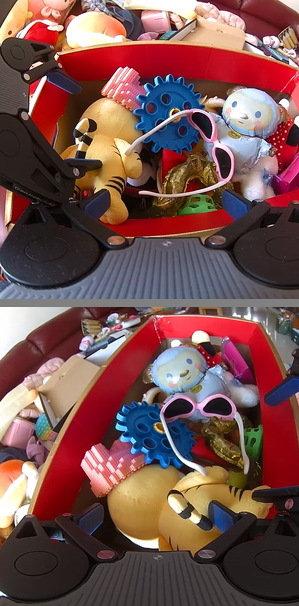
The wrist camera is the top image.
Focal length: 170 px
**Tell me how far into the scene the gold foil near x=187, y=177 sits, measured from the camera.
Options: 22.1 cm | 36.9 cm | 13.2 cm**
22.1 cm

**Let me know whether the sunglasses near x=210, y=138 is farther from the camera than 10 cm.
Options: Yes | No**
Yes

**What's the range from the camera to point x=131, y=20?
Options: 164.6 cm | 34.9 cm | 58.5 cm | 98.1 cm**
58.5 cm

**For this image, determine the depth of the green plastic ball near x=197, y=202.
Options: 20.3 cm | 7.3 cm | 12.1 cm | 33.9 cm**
20.3 cm

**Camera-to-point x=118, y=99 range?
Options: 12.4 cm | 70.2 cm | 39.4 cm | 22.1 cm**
22.1 cm

